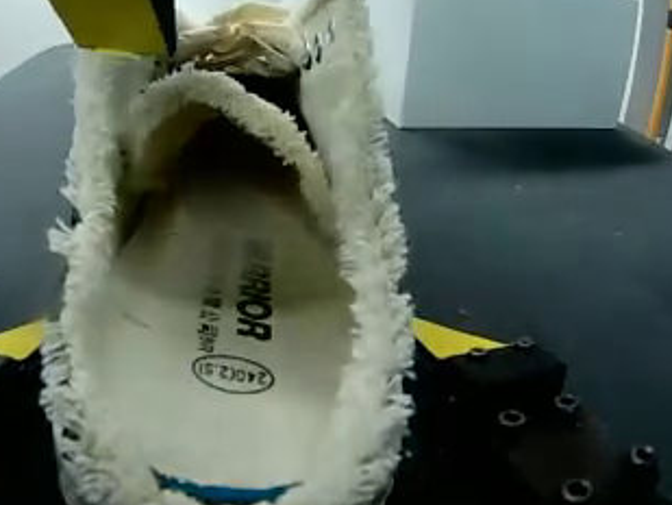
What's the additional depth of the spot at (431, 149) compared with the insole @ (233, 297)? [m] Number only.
0.184

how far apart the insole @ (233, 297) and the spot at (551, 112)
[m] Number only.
0.366

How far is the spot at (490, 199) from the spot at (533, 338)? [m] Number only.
0.110

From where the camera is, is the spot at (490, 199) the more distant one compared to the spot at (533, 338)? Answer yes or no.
Yes.

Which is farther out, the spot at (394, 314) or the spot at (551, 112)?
spot at (551, 112)

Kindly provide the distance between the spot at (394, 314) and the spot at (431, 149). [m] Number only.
0.238

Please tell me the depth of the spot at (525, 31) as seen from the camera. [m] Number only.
0.317

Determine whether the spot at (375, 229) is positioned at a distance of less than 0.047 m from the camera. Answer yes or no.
No.

